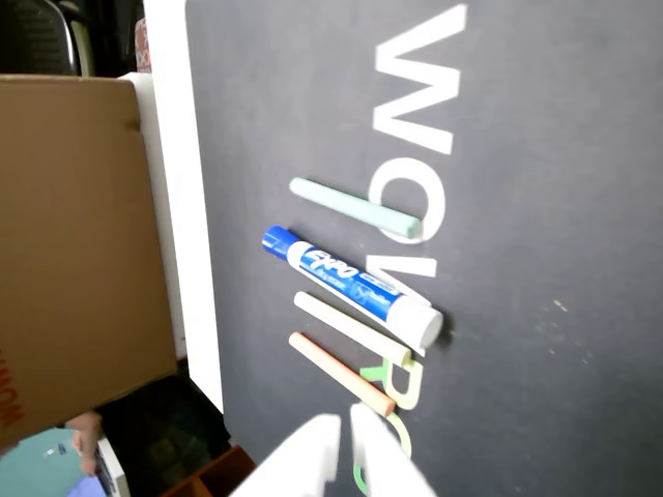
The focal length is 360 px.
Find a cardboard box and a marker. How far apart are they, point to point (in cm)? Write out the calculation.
Cardboard box: at (73, 250), depth ≈ 40.4 cm
Marker: at (352, 287), depth ≈ 17.4 cm
Gap in the image plane ≈ 29.9 cm
Depth gap = 40.4 - 17.4 = 23.0 cm
Distance = sqrt(gap in the image plane^2 + depth gap^2) = sqrt(29.9^2 + 23.0^2) = 37.7 cm
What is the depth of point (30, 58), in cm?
127.5
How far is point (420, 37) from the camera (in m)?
0.14
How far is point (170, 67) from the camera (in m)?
0.29
